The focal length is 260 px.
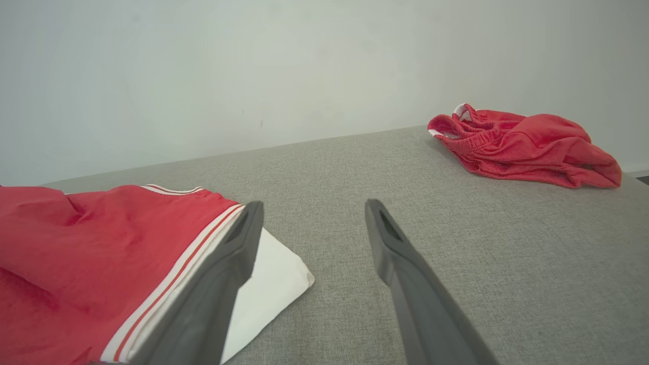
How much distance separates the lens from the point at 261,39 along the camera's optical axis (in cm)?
52.1

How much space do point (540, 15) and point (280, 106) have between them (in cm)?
55.7

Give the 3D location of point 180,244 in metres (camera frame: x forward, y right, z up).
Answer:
(0.237, -0.139, -0.059)

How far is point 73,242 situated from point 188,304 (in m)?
0.239

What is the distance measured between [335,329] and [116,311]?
170mm

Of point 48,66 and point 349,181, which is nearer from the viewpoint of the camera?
point 349,181

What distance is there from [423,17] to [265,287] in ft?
1.853

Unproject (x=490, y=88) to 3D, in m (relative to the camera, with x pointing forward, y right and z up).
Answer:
(0.567, 0.367, 0.209)

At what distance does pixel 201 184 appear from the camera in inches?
13.80

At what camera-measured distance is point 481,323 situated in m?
0.157

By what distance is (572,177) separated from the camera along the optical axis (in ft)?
0.836

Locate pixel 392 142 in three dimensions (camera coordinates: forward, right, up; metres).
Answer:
(0.397, 0.105, 0.062)

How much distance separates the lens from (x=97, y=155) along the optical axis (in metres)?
0.629

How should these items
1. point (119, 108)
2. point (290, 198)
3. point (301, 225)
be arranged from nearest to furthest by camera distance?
point (301, 225)
point (290, 198)
point (119, 108)

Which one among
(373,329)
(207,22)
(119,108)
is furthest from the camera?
(119,108)

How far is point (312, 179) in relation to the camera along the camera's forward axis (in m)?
0.323

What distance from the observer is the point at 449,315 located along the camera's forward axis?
0.063 m

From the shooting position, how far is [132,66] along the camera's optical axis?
1.766ft

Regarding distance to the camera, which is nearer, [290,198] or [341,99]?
[290,198]

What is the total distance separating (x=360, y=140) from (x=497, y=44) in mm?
379

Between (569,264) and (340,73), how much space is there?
497 millimetres

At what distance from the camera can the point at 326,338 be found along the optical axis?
0.525 ft

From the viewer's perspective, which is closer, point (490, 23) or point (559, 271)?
point (559, 271)
